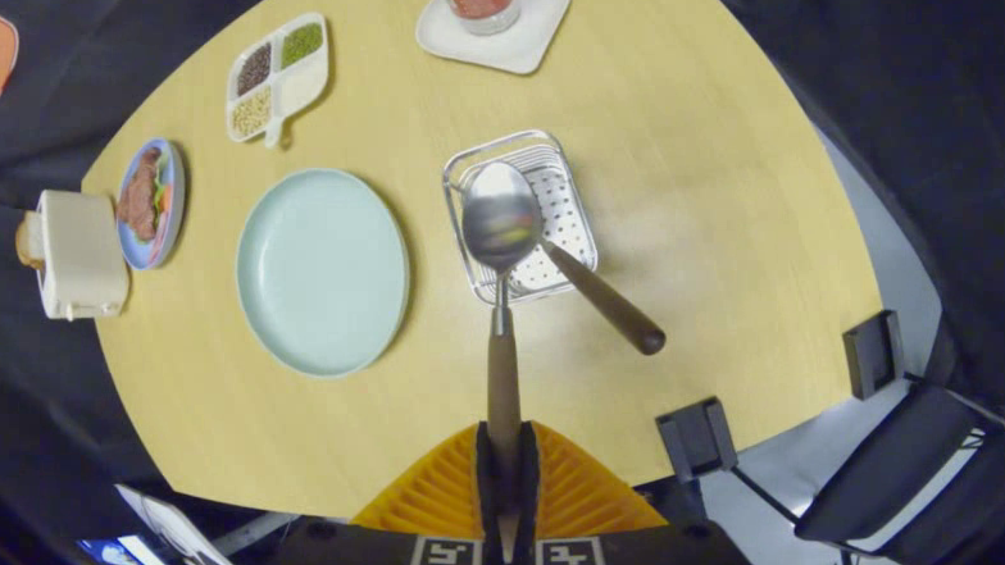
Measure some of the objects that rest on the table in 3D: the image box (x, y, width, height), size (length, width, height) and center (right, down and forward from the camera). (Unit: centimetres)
- light blue plate: [236, 169, 173, 209], [21.7, 20.0, 1.9], [-18.0, -0.3, 36.2] cm

